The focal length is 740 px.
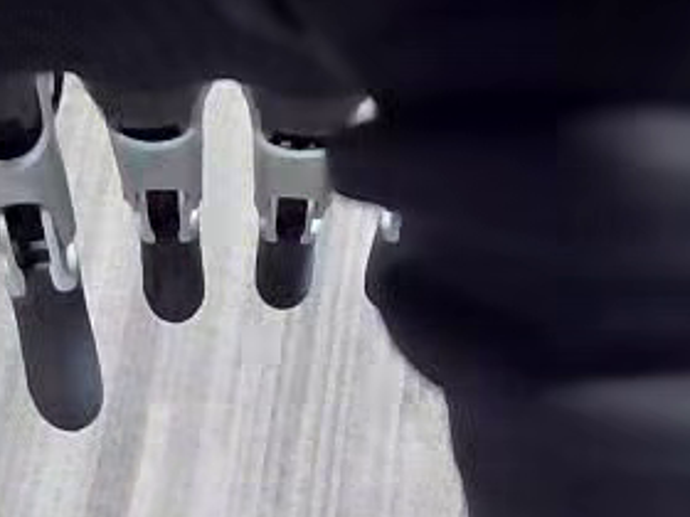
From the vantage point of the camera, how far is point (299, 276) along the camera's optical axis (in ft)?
0.641

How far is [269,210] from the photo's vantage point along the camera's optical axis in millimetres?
174

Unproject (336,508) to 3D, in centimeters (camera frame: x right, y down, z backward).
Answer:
(-0.6, 22.2, -64.0)

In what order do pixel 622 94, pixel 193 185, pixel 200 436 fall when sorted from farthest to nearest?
pixel 200 436
pixel 193 185
pixel 622 94

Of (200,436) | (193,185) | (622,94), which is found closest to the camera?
(622,94)

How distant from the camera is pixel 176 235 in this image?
0.177m

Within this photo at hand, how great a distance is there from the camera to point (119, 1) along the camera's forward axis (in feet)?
0.258

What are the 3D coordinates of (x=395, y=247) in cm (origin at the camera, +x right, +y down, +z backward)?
(0.5, -0.1, -8.4)

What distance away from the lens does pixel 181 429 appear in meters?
0.614

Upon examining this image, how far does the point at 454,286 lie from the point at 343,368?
61.8 cm

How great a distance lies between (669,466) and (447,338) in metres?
0.024

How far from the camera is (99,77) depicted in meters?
0.093

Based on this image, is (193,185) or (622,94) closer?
(622,94)

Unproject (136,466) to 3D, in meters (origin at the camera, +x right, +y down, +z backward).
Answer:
(-0.174, 0.173, -0.590)

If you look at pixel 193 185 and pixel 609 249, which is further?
pixel 193 185

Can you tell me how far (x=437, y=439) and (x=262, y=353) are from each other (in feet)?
0.608

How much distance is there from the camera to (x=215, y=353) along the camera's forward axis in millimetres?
648

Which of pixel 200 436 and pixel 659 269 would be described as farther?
pixel 200 436

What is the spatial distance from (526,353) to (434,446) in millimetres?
645

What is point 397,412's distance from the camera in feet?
2.266

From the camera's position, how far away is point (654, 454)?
71mm

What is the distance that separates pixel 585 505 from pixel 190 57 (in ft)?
0.213

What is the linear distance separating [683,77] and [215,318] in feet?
2.034
